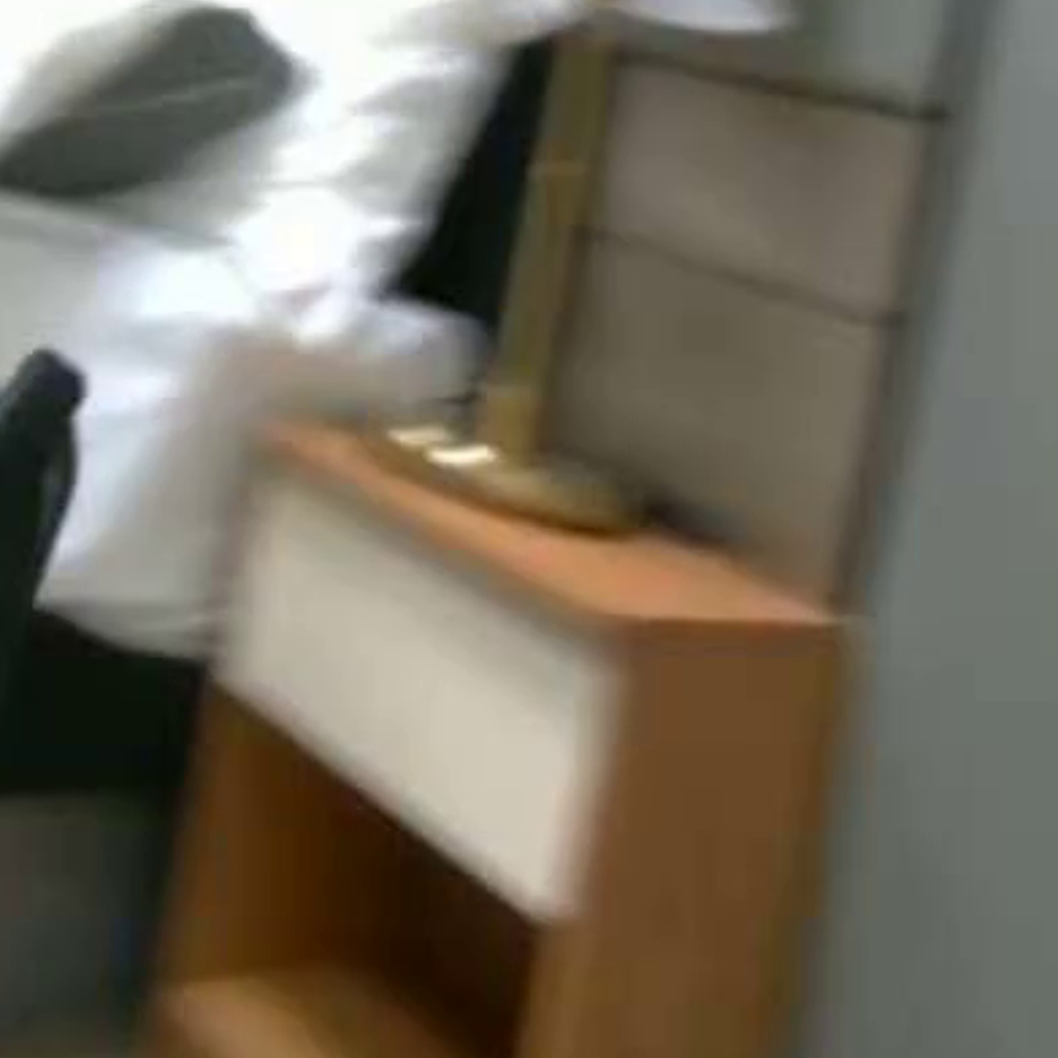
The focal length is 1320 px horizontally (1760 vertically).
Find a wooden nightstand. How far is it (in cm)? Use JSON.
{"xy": [504, 807], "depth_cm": 86.3}
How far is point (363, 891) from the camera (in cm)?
122.7
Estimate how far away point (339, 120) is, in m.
1.160
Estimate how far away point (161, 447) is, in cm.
99.5
